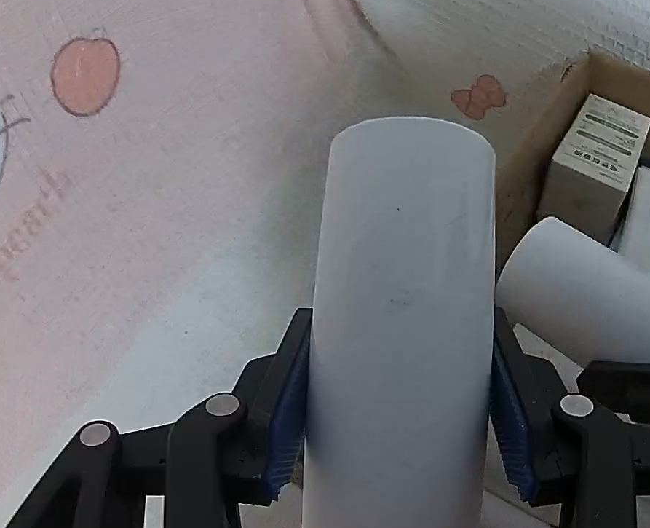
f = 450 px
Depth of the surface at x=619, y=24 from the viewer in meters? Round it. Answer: ~0.21m.
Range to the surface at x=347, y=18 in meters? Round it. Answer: ~0.35m.
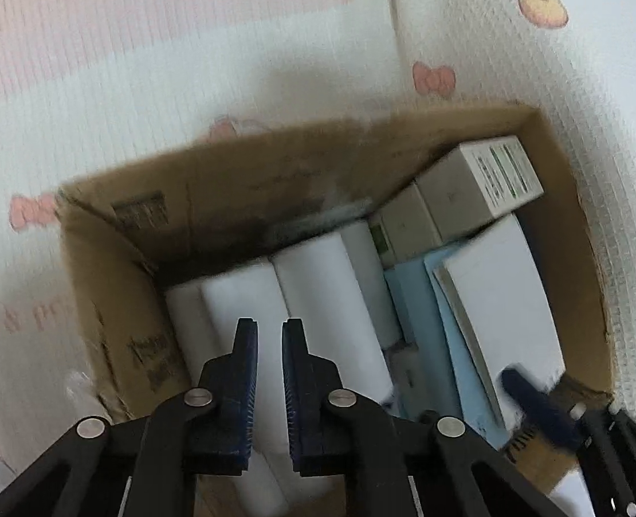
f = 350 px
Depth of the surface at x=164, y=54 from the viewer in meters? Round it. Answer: ~0.28m.
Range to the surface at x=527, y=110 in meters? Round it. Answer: ~0.20m.
